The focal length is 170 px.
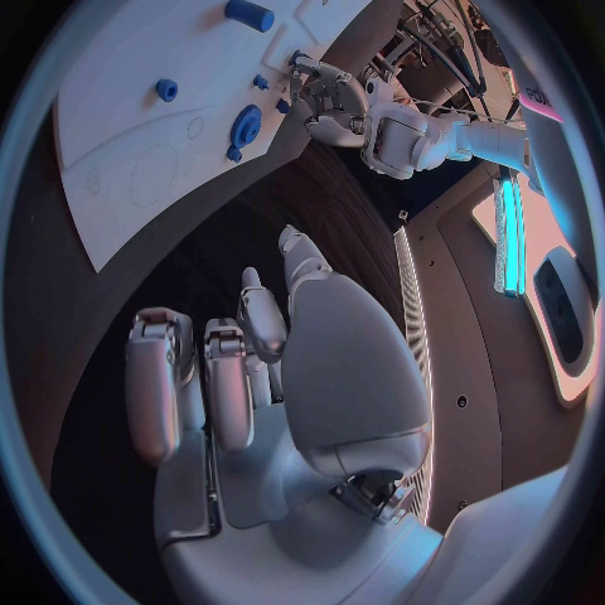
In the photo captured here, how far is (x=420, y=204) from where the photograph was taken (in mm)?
2122

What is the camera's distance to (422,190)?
200.9cm

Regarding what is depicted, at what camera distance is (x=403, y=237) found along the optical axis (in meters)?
2.254

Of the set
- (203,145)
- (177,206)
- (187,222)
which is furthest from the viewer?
(187,222)

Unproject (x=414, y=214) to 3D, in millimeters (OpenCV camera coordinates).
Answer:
(1880, -1130, 2223)

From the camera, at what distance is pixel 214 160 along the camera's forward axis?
0.696 ft

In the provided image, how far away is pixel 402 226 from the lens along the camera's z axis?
234.6cm

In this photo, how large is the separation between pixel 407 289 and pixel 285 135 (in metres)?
1.949

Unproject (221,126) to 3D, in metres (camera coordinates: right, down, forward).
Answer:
(-0.103, -0.190, 0.169)

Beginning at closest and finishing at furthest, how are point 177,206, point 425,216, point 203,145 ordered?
point 203,145 < point 177,206 < point 425,216

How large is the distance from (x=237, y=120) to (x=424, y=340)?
1.843 meters

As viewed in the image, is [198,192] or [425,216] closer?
[198,192]

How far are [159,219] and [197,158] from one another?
93 mm

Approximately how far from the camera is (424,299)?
158.9 cm

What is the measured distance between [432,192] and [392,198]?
0.722 m

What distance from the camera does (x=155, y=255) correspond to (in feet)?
0.750

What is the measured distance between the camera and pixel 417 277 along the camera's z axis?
70.30 inches

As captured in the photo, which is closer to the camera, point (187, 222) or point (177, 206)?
point (177, 206)

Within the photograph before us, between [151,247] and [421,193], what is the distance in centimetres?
312.6

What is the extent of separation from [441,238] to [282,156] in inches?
88.22

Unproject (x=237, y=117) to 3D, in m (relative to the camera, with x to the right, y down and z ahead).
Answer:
(-0.086, -0.213, 0.181)

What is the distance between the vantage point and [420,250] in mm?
1925

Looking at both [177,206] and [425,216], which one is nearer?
[177,206]
